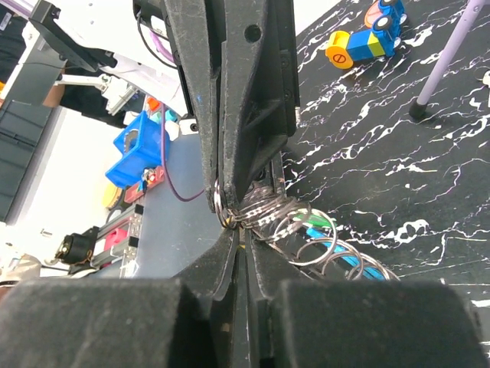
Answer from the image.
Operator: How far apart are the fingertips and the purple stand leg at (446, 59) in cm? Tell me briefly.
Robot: Right now, the purple stand leg at (446, 59) is 35cm from the gripper tips.
